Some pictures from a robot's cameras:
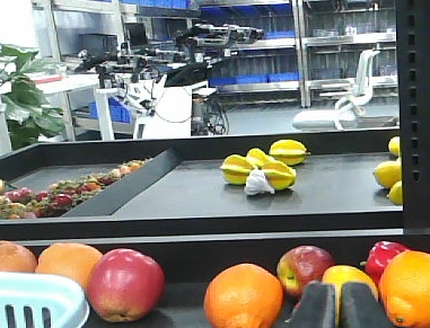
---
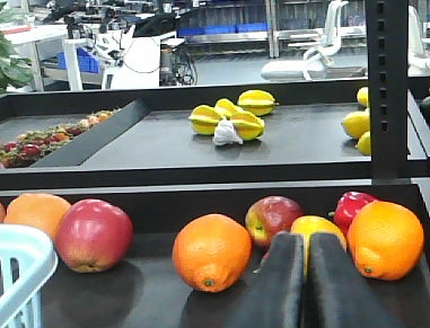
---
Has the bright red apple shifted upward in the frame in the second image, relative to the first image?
Yes
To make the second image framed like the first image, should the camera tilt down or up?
Up
